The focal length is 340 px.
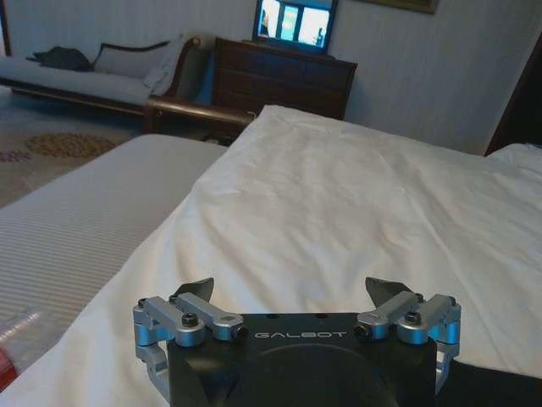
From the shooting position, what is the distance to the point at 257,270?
37.8cm

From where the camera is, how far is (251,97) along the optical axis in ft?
9.275

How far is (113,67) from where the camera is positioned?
3.142 meters

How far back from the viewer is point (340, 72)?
2.699 m

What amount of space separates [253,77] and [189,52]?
0.545 metres

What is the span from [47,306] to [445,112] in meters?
3.557

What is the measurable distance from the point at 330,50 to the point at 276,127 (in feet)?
7.731

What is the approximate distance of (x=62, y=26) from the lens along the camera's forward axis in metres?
3.113

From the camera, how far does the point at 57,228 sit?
68.9 cm

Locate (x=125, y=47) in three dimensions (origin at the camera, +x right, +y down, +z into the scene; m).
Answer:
(-1.395, -1.525, 3.145)

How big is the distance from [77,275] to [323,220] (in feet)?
1.426

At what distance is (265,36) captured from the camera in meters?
3.027

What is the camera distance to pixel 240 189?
58.9cm

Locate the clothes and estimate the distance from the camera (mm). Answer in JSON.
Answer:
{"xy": [500, 385], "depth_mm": 284}

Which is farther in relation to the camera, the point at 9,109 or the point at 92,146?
the point at 9,109

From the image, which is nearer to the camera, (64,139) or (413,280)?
(413,280)

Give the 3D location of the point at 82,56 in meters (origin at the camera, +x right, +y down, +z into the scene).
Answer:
(-1.767, -1.407, 3.076)

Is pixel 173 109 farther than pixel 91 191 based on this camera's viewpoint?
Yes
